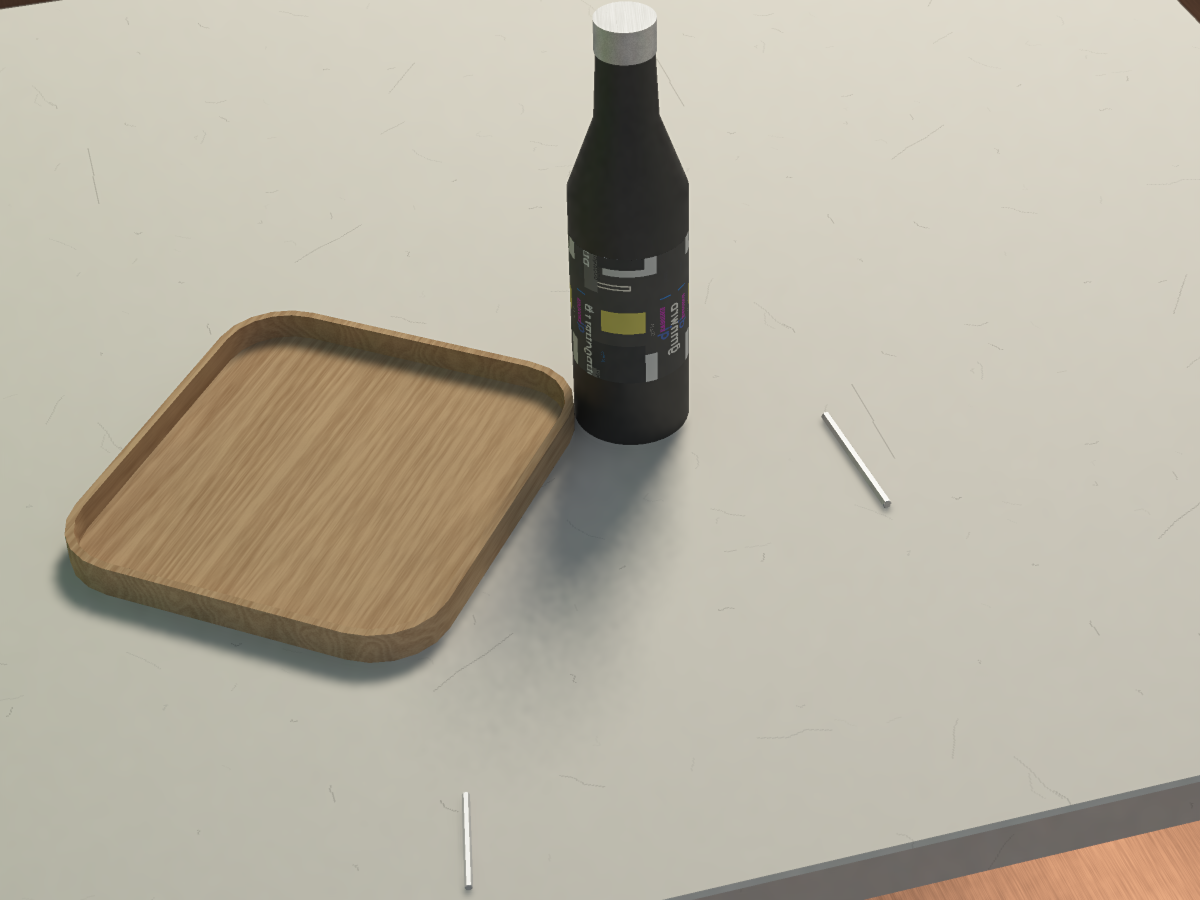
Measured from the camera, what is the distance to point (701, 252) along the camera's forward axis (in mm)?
1392

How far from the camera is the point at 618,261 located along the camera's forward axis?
3.891 feet

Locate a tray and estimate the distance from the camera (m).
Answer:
(324, 485), 1.233 m

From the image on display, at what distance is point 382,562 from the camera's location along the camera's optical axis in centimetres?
118.6

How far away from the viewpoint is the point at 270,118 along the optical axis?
151.7 cm

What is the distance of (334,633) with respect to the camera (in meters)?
1.13

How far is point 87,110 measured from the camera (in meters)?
1.53

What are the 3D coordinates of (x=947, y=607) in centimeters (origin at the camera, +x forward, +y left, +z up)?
(115.7, -16.4, -7.4)

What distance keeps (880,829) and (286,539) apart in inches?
13.20

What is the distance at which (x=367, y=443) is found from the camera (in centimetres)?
125.8

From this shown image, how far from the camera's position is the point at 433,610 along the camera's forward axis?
1138 mm

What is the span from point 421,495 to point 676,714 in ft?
0.65

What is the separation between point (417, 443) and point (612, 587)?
148 millimetres

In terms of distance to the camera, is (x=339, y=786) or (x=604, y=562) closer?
(x=339, y=786)

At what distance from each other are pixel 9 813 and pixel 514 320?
1.369 ft

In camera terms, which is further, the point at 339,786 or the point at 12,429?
the point at 12,429

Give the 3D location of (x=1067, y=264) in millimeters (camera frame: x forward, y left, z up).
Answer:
(1375, -263, 104)

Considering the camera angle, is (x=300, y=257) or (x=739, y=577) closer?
(x=739, y=577)
